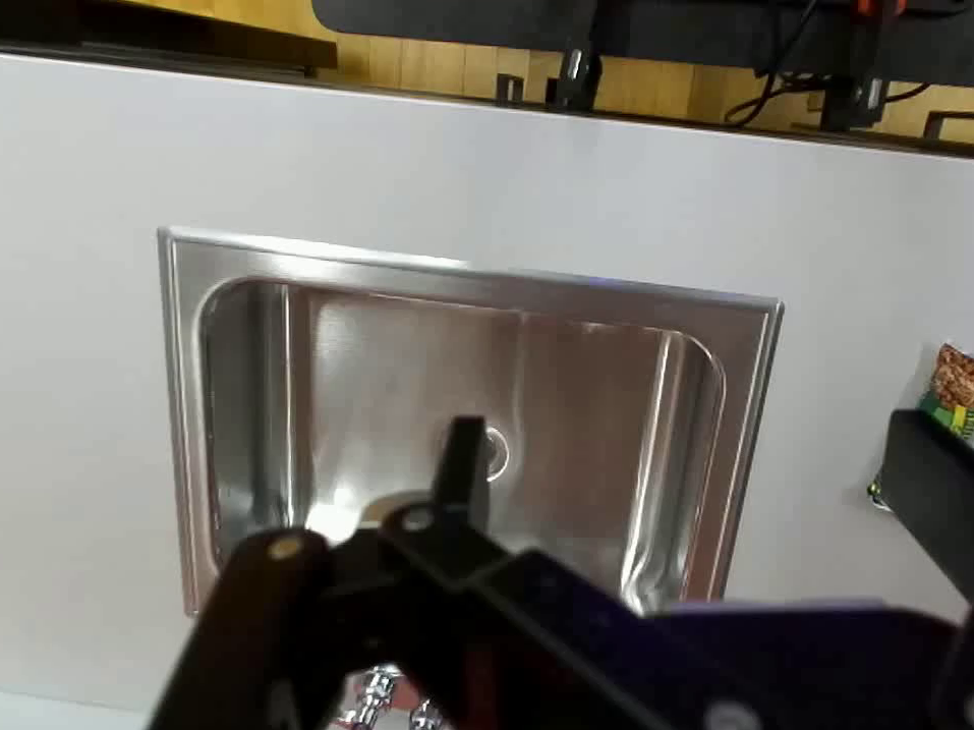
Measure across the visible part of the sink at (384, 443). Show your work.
True size ≈ 47.9 cm
Edge pixels: (171, 421), (747, 482)
Apparent size = √((747 - 171)² + (482 - 421)²) = 579 px
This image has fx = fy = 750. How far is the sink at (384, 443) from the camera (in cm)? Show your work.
Depth = focal length · true size / apparent size = 750 · 47.9 / 579 = 62.0 cm
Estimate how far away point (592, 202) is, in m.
0.543
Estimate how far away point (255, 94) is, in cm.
54.5
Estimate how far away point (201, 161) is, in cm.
56.4
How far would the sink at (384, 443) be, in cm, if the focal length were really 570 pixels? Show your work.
Depth = focal length · true size / apparent size = 570 · 47.9 / 579 = 47.2 cm
